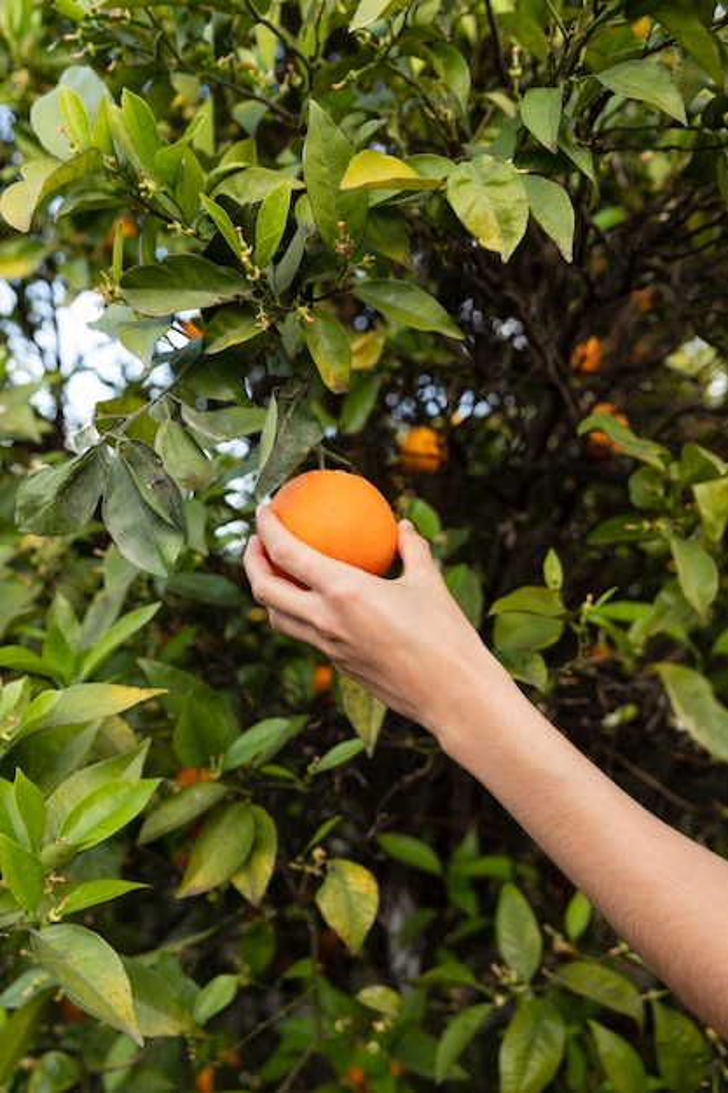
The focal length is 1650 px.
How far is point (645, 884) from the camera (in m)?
0.781
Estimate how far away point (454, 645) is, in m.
0.836
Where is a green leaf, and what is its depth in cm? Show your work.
Position in the image: (327, 184)
Edges: (313, 100), (341, 259)
Size in the image = sqrt((341 - 313)^2 + (259 - 100)^2) = 161 px
Physical size ≈ 8.7 cm
Depth = focal length * physical size / size in the image = 1650 * 8.7 / 161 = 89.2 cm
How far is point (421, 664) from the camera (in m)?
0.833
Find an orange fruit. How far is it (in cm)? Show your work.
Position in the image: (339, 517)
Edges: (281, 486), (395, 550)
Size in the image = sqrt((395 - 281)^2 + (550 - 486)^2) = 131 px
Physical size ≈ 7.2 cm
Depth = focal length * physical size / size in the image = 1650 * 7.2 / 131 = 90.7 cm
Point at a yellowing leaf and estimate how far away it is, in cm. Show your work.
Position in the image: (88, 975)
Edges: (46, 928), (140, 1044)
Size in the image = sqrt((140 - 46)^2 + (1044 - 928)^2) = 149 px
Physical size ≈ 7.8 cm
Depth = focal length * physical size / size in the image = 1650 * 7.8 / 149 = 86.4 cm
